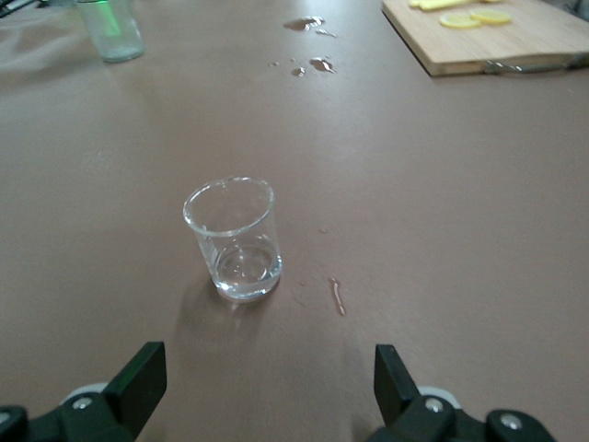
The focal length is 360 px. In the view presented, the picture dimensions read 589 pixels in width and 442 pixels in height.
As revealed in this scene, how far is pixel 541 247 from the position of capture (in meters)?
0.227

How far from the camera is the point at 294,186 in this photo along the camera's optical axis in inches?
11.53

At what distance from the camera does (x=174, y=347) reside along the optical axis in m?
0.196

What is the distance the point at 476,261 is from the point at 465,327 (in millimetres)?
50

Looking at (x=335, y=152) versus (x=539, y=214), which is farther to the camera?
(x=335, y=152)

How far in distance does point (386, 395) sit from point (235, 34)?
64.9 cm

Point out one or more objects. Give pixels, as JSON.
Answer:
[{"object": "small clear glass tumbler", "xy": [235, 239]}]

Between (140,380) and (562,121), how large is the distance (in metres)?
0.404

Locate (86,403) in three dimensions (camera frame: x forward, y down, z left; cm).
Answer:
(10.2, 5.2, 6.0)

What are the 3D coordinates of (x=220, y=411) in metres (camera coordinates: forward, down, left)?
(0.170, 0.090, 0.037)

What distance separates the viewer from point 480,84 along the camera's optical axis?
16.04 inches

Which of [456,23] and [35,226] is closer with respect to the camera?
[35,226]

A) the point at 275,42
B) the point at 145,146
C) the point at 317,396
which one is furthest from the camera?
the point at 275,42

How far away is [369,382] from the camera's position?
0.174 meters

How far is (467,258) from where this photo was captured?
0.740 ft

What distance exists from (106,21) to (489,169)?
0.557 metres

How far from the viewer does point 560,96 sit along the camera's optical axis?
0.373 metres

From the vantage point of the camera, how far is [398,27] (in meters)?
0.554
